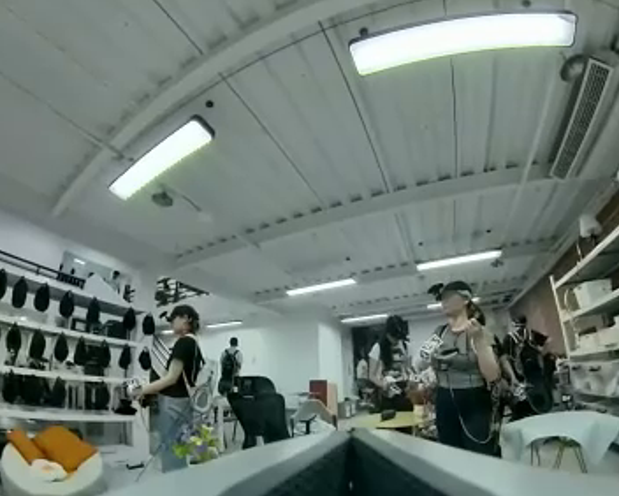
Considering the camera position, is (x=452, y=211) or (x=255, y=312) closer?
(x=452, y=211)

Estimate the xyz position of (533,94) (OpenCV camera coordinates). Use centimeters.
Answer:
(165.7, -130.2, 156.6)

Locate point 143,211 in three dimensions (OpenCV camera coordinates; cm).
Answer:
(-198.6, -48.6, 304.3)

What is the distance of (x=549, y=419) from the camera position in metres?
0.92

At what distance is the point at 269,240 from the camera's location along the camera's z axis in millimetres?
3318

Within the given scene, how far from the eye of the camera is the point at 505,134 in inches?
77.41

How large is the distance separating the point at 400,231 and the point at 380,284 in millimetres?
1500

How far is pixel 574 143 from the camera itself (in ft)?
5.28

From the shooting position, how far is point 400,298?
4.74 metres

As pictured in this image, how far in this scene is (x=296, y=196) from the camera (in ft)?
9.59

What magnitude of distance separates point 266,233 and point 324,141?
1.46 meters

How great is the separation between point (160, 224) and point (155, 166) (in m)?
1.55

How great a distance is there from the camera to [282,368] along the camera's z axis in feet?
15.09

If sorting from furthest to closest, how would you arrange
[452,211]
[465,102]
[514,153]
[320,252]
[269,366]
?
[269,366] → [320,252] → [452,211] → [514,153] → [465,102]

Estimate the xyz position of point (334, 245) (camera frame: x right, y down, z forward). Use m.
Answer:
(0.361, -0.043, 3.813)

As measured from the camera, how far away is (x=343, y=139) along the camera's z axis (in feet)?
7.39

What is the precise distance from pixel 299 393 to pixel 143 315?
296.3 centimetres

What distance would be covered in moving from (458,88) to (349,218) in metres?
1.64

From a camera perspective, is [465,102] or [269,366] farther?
[269,366]

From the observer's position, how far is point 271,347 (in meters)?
4.85

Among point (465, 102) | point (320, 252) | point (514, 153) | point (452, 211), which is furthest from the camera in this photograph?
point (320, 252)

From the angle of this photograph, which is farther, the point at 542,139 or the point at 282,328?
the point at 282,328

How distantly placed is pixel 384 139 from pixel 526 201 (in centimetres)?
206.8
